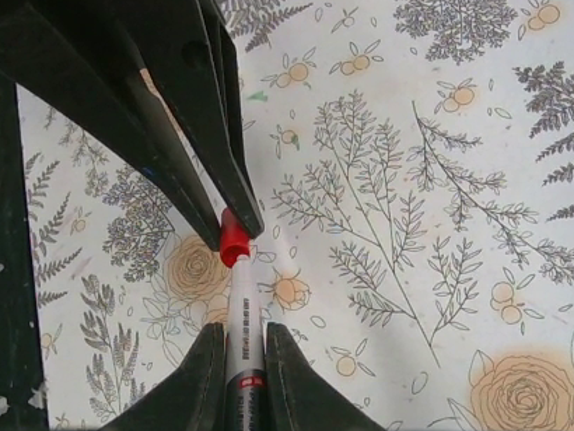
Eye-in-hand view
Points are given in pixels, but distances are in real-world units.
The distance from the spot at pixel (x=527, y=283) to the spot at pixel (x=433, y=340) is 0.048 m.
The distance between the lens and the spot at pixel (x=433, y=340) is 0.248 m.
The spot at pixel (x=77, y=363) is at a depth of 0.297 m.
